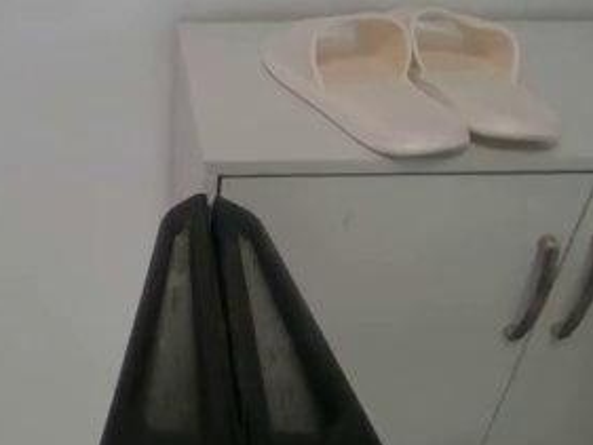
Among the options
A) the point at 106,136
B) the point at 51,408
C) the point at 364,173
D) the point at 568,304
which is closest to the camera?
the point at 364,173

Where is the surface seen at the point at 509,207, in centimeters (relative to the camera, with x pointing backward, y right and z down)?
(-45.4, 12.6, -0.8)

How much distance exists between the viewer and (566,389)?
1.869 feet

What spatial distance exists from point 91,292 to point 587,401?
1.548 feet

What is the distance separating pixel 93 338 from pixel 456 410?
403 mm

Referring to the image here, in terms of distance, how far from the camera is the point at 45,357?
756 millimetres

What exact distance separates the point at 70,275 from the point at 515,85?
0.46 m

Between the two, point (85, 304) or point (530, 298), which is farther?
point (85, 304)

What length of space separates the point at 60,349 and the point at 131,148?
270 millimetres

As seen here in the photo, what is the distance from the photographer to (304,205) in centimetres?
41.1

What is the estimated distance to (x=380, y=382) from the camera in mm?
521

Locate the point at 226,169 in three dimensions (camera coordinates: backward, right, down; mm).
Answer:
(-384, -40, -29)

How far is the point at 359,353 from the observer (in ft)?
1.63

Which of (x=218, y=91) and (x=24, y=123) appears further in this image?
(x=24, y=123)

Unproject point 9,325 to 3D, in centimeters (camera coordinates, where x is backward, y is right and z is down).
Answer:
(-72.0, -32.2, 11.6)

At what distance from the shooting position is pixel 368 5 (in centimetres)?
64.2

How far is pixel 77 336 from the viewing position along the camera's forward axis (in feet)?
2.46

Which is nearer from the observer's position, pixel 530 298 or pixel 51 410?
pixel 530 298

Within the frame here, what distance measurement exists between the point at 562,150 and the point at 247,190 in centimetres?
19.5

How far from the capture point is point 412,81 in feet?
1.56

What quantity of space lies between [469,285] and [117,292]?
1.292 feet

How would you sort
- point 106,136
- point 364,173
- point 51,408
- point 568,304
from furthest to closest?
point 51,408 > point 106,136 > point 568,304 > point 364,173

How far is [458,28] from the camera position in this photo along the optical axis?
1.664 feet
